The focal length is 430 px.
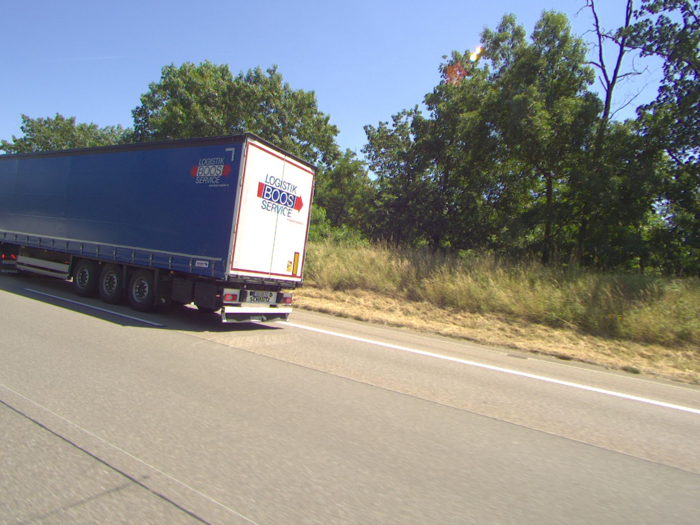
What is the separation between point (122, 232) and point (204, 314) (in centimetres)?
287

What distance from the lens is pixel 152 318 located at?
969 centimetres

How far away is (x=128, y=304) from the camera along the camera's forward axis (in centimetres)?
1049

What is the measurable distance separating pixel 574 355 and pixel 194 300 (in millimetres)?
10109

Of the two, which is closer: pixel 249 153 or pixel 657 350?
pixel 249 153

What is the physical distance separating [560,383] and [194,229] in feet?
26.8

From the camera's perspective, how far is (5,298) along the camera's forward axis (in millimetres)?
9682

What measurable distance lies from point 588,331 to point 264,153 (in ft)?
36.2

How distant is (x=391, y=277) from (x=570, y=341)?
23.4 feet

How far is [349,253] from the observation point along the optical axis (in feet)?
66.0

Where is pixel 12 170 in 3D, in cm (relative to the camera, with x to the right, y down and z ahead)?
(-1110, -292, 1402)

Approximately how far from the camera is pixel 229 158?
911cm

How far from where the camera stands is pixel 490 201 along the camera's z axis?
2612 cm

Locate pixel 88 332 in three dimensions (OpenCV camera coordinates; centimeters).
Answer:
(-444, 114, 718)

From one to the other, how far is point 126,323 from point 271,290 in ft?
10.9

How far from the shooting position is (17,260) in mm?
13406

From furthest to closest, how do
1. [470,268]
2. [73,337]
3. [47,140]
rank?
1. [47,140]
2. [470,268]
3. [73,337]

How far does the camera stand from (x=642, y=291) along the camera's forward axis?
46.7 ft

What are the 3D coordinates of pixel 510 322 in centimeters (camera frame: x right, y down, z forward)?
(533, 192, 1441)

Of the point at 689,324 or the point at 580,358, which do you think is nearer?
the point at 580,358

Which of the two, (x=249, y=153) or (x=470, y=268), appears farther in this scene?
(x=470, y=268)

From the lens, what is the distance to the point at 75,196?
12.0m

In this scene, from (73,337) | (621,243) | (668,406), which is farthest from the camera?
(621,243)
